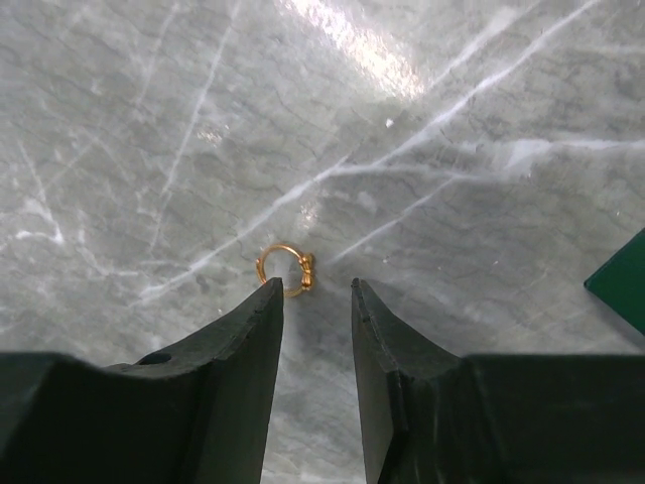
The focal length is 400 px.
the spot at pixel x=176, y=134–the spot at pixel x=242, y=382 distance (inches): 4.2
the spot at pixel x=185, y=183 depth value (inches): 6.3
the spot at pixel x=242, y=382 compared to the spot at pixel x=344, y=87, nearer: spot at pixel x=242, y=382
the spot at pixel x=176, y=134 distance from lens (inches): 6.1
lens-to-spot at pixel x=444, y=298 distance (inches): 6.1
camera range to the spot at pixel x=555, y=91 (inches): 5.1
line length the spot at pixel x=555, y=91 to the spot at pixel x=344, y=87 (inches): 2.8
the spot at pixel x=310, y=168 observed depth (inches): 5.9
